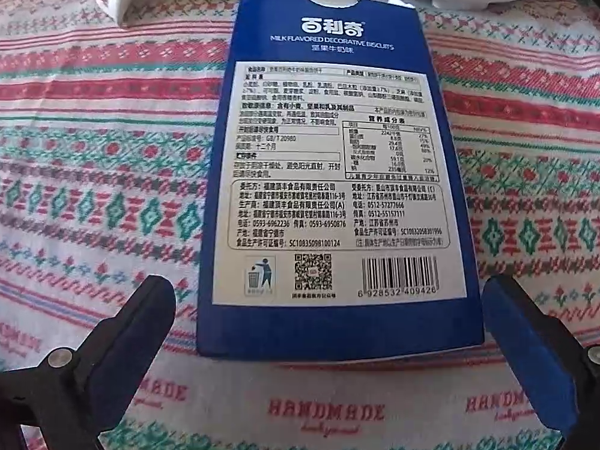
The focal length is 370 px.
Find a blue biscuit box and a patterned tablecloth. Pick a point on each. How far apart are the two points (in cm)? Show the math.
Blue biscuit box: at (337, 166), depth ~ 12.2 cm
Patterned tablecloth: at (45, 184), depth ~ 14.3 cm
Offset across the image ~ 14.2 cm
Depth offset = 14.3 - 12.2 = 2.1 cm
Total distance = sqrt(offset across the image**2 + depth offset**2) = sqrt(14.2**2 + 2.1**2) = 14.4 cm
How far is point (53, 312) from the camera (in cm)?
11.6
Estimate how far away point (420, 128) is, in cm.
13.5
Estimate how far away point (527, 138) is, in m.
0.17
